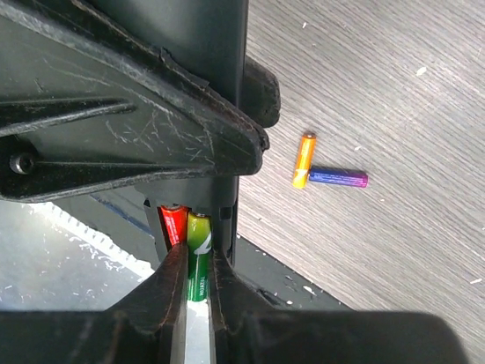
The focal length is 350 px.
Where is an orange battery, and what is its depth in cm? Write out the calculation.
Location: (307, 140)
Opposite edges: (297, 188), (310, 133)
Apparent size = √((310 - 297)² + (188 - 133)²) = 57 px
True size ≈ 4.4 cm
Depth = focal length · true size / apparent size = 350 · 4.4 / 57 = 27.0 cm
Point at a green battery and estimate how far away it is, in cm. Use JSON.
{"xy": [198, 238], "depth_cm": 13.7}
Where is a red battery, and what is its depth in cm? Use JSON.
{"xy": [174, 215], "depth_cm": 13.0}
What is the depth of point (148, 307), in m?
0.08
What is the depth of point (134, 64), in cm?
7.6
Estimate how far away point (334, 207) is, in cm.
28.6
